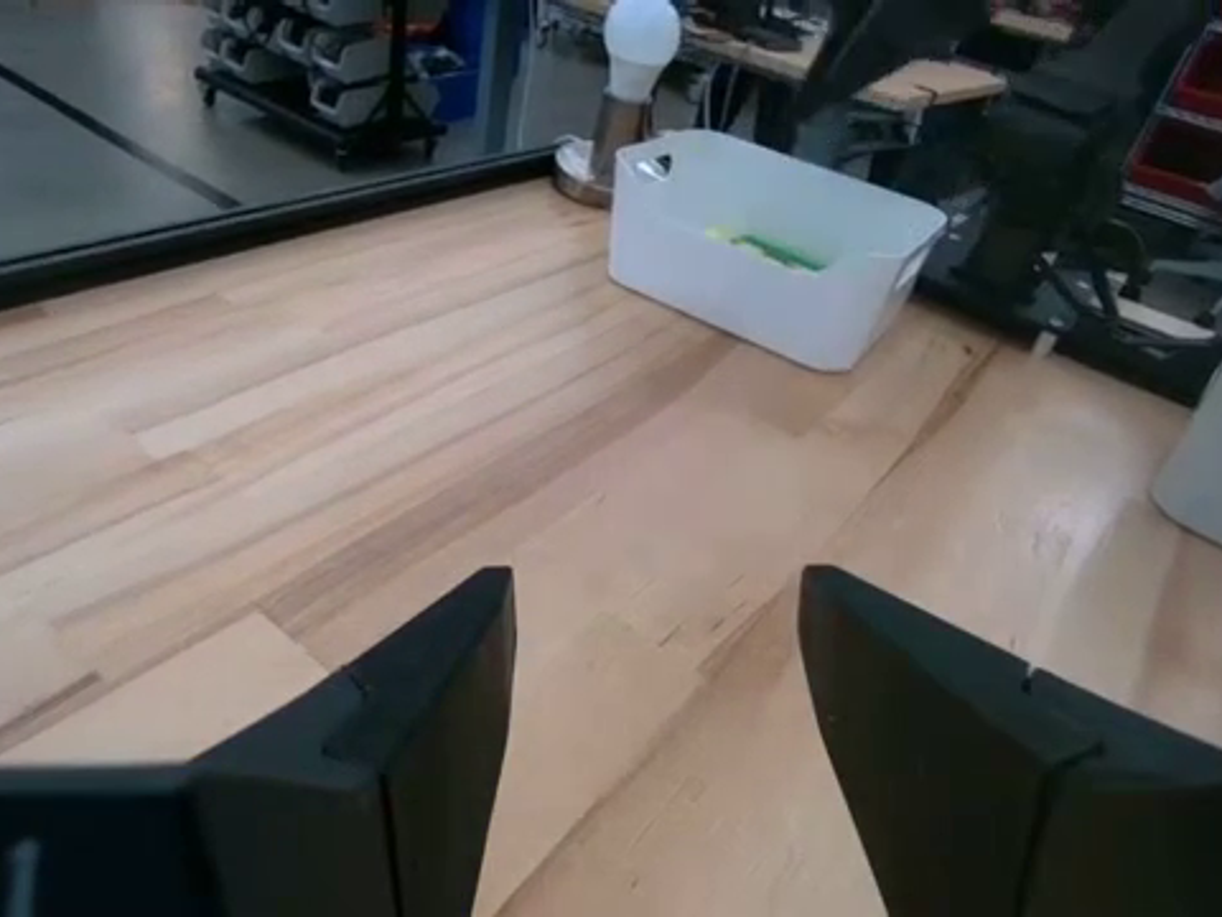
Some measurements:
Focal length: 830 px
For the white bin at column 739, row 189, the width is 19.3 cm.
